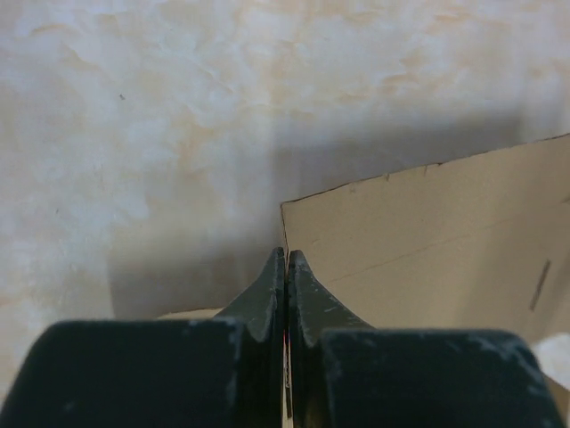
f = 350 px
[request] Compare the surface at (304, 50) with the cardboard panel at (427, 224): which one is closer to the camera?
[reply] surface at (304, 50)
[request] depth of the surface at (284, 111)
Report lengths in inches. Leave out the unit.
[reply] 9.2
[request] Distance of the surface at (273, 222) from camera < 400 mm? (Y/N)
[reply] Y.
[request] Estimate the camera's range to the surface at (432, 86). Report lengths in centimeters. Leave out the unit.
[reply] 26.3
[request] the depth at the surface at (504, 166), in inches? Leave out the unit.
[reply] 11.5
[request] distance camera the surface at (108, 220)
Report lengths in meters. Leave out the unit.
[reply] 0.216
